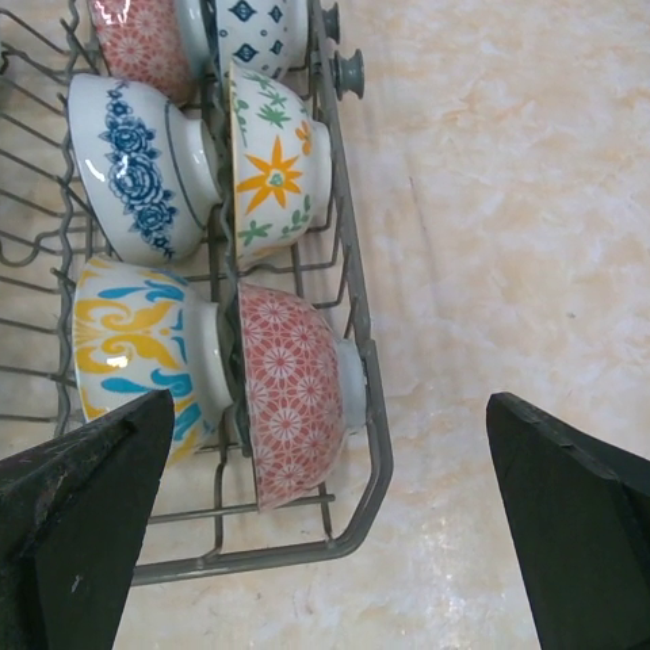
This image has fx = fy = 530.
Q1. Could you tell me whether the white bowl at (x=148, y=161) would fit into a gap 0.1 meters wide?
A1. Yep.

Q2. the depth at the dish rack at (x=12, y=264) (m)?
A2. Estimated at 0.359 meters.

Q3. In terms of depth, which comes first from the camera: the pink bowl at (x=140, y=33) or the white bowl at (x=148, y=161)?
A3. The white bowl, by the look of it.

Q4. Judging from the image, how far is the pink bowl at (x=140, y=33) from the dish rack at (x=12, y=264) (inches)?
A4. Somewhere around 6.9 inches.

